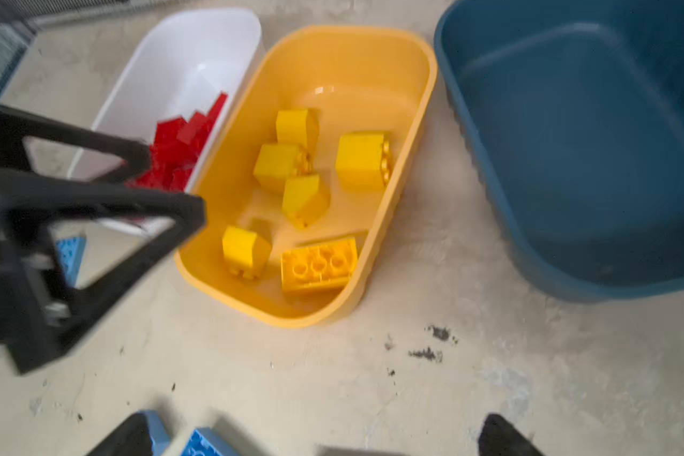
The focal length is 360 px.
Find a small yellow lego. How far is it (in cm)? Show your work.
Pixel: (244, 246)
Edges: (222, 247), (267, 260)
Size in pixels = sqrt((267 - 222)**2 + (260 - 247)**2) = 47 px
Real size ~ 4.0 cm
Distance from the camera = focal length * real size / size in pixels = 360 * 4.0 / 47 = 30.6 cm
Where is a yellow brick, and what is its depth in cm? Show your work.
Pixel: (305, 199)
Edges: (283, 213), (324, 184)
Size in pixels = sqrt((324 - 283)**2 + (213 - 184)**2) = 50 px
Real size ~ 4.1 cm
Distance from the camera = focal length * real size / size in pixels = 360 * 4.1 / 50 = 29.5 cm
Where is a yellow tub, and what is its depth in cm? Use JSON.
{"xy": [358, 74], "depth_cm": 34.9}
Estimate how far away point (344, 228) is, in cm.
31.8
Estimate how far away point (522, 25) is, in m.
0.313
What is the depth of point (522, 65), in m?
0.320
